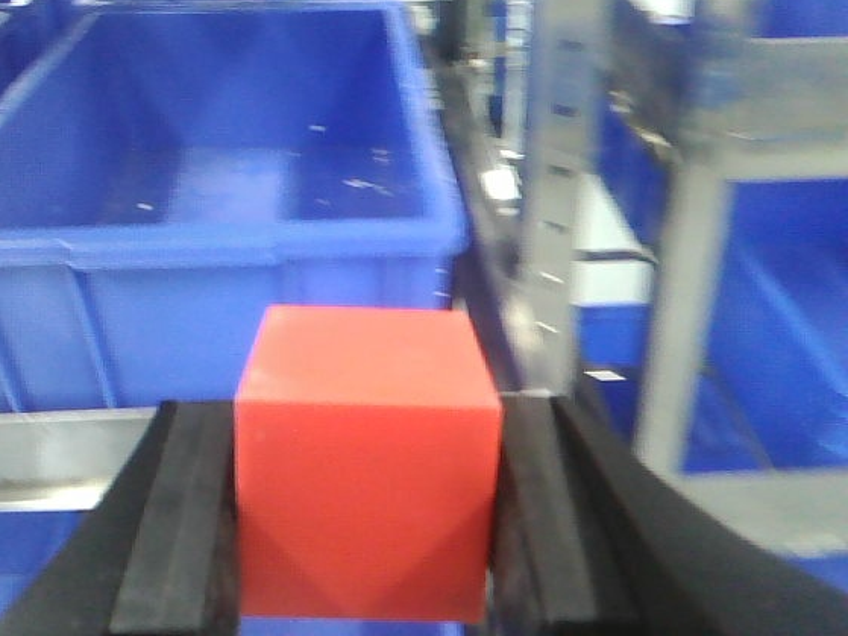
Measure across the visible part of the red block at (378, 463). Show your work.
Real span ≈ 3.4 cm
Endpoints: (235, 459), (498, 467)
Span in pixels = √((498 - 235)² + (467 - 459)²) = 263 px
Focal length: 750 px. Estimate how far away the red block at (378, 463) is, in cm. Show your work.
Distance = focal length × real span / span in pixels = 750 × 3.4 / 263 = 9.7 cm
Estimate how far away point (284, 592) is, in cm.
10.6
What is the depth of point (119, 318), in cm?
50.0
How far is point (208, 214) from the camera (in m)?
0.803
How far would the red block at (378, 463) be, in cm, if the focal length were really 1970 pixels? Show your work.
Distance = focal length × real span / span in pixels = 1970 × 3.4 / 263 = 25.5 cm
